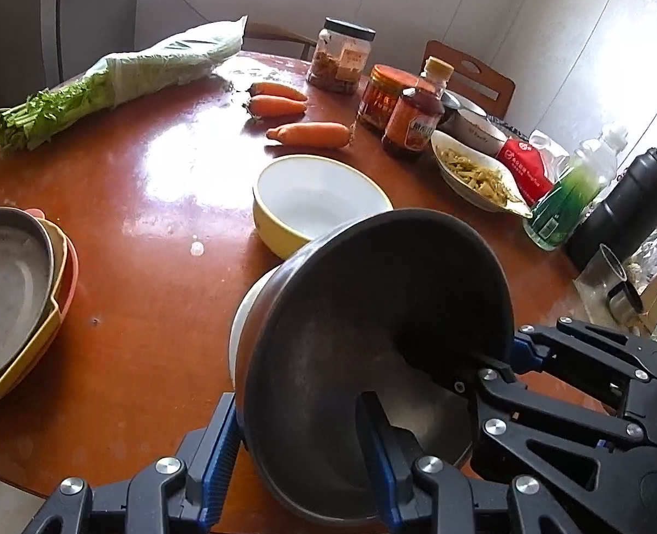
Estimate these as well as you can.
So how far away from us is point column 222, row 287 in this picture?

23 centimeters

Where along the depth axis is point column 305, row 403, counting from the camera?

12 centimeters

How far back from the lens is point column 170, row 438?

15 centimeters

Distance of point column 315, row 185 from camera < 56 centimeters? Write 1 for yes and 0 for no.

1

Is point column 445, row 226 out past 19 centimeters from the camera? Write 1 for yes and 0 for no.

0

